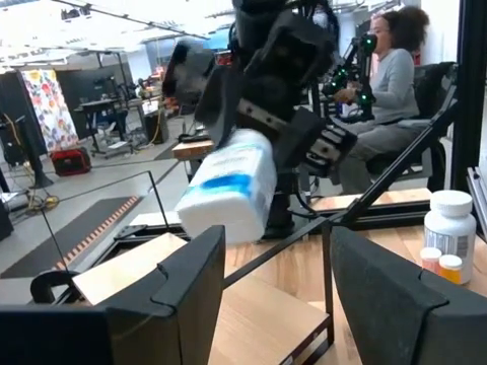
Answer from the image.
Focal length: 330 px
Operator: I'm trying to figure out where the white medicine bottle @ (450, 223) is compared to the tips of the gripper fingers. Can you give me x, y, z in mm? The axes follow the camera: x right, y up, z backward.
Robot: (264, -35, -344)
